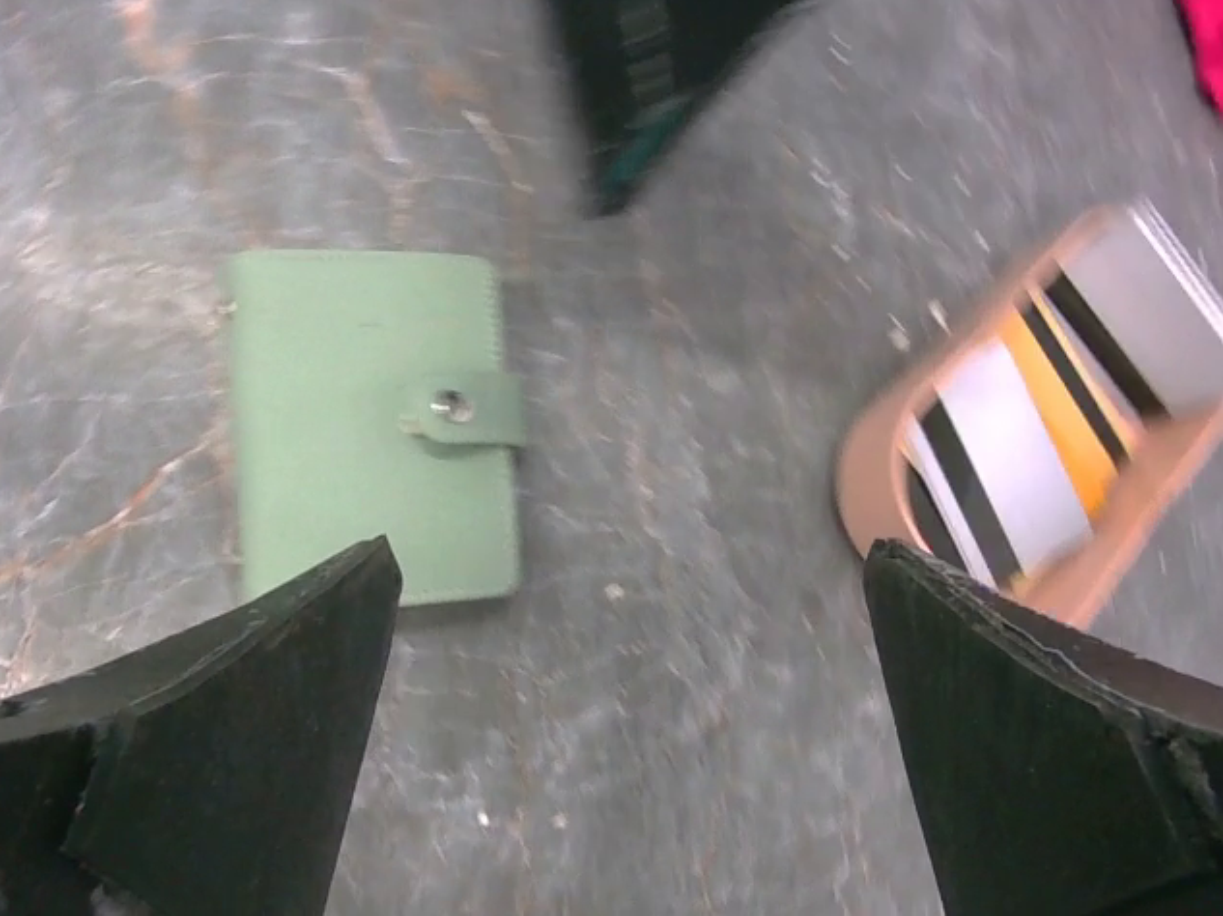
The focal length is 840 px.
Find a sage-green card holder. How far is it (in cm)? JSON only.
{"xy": [375, 393], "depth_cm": 24.0}
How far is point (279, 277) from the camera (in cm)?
23.3
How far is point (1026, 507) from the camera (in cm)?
32.3
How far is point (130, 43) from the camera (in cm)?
24.7
